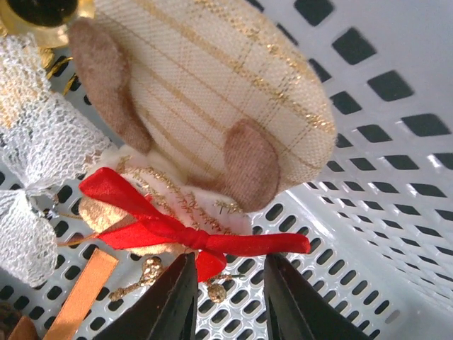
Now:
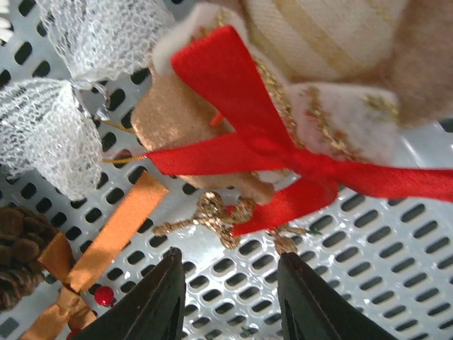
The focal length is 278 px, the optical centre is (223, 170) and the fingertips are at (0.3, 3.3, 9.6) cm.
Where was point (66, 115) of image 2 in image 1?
[22, 216]
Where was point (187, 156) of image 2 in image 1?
[126, 234]
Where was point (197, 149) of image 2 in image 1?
[131, 230]
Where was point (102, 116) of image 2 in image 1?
[53, 215]
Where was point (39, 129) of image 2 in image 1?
[0, 231]
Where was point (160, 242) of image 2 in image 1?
[117, 306]
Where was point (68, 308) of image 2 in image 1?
out of view
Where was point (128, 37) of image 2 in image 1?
[68, 154]
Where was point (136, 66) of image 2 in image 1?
[77, 173]
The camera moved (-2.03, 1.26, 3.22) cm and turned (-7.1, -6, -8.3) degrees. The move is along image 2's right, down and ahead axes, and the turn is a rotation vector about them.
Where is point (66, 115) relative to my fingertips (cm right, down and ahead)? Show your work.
In image 1: (22, 216)
Lens distortion: small
Without the rotation = (22, 216) rotated by (7.1, 6, 8.3) degrees = (63, 154)
Shift in y = 154 − 115 = 39 px
Pixels from centre = 154 − 170 = -16 px
Depth = (focal length × move down − pixels from centre × move ahead) / shift = (278 × 1.26 − (-16) × 3.22) / 39 = (350.28 − (-51.52)) / 39 = 401.8 / 39 = 10.3 cm
Right of the camera = (x − centre x) × depth / focal length = (66 − 223) × 10.3 / 278 = -5.8 cm
Down from the camera = (y − centre y) × depth / focal length = (115 − 170) × 10.3 / 278 = -2.0 cm
Offset = (right, down, depth) − fingertips = (-5.8, -2.0, 10.3) − (0.3, 3.3, 9.6) = (-6.1, -5.3, 0.7) cm
Between the fingers? no
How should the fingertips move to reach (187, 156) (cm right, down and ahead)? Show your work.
In image 1: (126, 234)
Lens distortion: small
Without the rotation = (126, 234) rotated by (7.1, 6, 8.3) degrees = (154, 185)
Shift in x = 154 − 187 = -33 px
Pixels from centre = 154 − 223 = -69 px
Depth = (focal length × move right − pixels from centre × move ahead) / shift = (278 × (-2.03) − (-69) × 3.22) / (-33) = (-564.34 − (-222.18)) / (-33) = -342.16 / (-33) = 10.4 cm
Right of the camera = (x − centre x) × depth / focal length = (187 − 223) × 10.4 / 278 = -1.3 cm
Down from the camera = (y − centre y) × depth / focal length = (156 − 170) × 10.4 / 278 = -0.5 cm
Offset = (right, down, depth) − fingertips = (-1.3, -0.5, 10.4) − (0.3, 3.3, 9.6) = (-1.6, -3.8, 0.8) cm
Between the fingers? no
